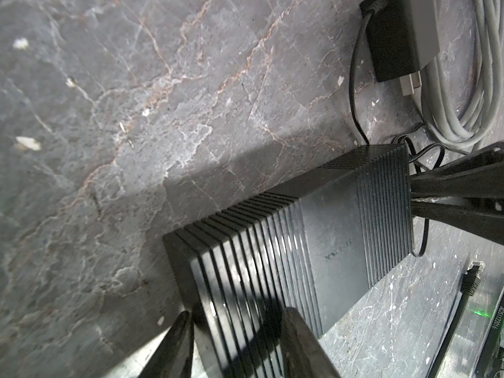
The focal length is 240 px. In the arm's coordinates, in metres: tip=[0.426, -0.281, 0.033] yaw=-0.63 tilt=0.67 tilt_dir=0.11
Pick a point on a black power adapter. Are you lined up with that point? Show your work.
Black power adapter: pixel (391, 44)
Going straight down, the gripper lands at: (235, 327)
Gap right in the image ≈ 0.112 m
Gap up in the image ≈ 0.134 m
Image right, in the arm's axes = (cos(yaw), sin(yaw)) = (cos(-0.63), sin(-0.63)) = (0.808, -0.589)
Image up, in the arm's axes = (-sin(yaw), cos(yaw)) = (0.589, 0.808)
Move = gap right × image right + gap up × image up = 0.112 × (0.808, -0.589) + 0.134 × (0.589, 0.808) = (0.169, 0.042) m
Target = tip + move = (0.426, -0.281) + (0.169, 0.042) = (0.595, -0.239) m
Length of the move = √(0.169² + 0.042²) = 0.174 m
Lined up (within 0.02 m)? 0.174 ≥ 0.02, so no
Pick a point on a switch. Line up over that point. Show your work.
Switch: pixel (285, 261)
Going straight down, the gripper lands at: (235, 327)
Gap right in the image ≈ 0.018 m
Gap up in the image ≈ 0.024 m
Image right, in the arm's axes = (cos(yaw), sin(yaw)) = (cos(-0.63), sin(-0.63)) = (0.808, -0.589)
Image up, in the arm's axes = (-sin(yaw), cos(yaw)) = (0.589, 0.808)
Move = gap right × image right + gap up × image up = 0.018 × (0.808, -0.589) + 0.024 × (0.589, 0.808) = (0.029, 0.009) m
Target = tip + move = (0.426, -0.281) + (0.029, 0.009) = (0.455, -0.272) m
Length of the move = √(0.029² + 0.009²) = 0.030 m
Lined up to begin with (within 0.02 m)? 0.030 ≥ 0.02, so no
